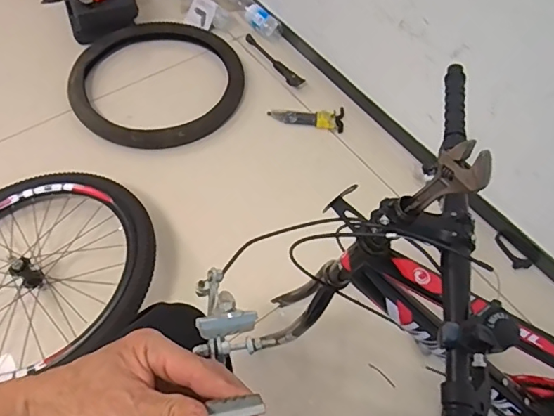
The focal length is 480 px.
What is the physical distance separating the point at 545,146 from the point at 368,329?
51.0 centimetres

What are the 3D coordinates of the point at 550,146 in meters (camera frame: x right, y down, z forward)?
(0.540, -0.122, 0.954)

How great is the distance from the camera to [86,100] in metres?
1.324

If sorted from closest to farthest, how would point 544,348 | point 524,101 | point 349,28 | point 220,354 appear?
1. point 220,354
2. point 544,348
3. point 524,101
4. point 349,28

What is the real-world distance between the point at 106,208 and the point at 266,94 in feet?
1.771

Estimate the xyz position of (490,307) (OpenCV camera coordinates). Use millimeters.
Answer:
(212, 99, 480)

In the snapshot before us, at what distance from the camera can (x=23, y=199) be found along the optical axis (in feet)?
3.676

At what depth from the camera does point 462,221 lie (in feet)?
1.733

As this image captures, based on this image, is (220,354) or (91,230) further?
(91,230)

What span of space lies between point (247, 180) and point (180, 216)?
7.53 inches

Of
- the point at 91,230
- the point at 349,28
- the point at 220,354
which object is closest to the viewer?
the point at 220,354

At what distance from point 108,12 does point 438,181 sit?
1244 millimetres

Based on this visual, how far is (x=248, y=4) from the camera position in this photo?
1.487 m

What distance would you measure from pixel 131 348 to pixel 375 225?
0.305 meters

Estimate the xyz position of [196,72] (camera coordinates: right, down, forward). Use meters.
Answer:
(-0.230, -0.386, 1.377)

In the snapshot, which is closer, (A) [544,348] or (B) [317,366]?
(A) [544,348]

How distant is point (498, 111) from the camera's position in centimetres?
99.4

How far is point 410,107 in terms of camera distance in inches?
45.24

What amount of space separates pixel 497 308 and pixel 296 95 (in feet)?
3.248

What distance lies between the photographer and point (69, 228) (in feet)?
3.464

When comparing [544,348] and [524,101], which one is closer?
[544,348]

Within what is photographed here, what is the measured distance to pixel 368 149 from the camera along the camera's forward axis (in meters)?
1.271

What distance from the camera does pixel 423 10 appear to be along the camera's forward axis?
1.008 m
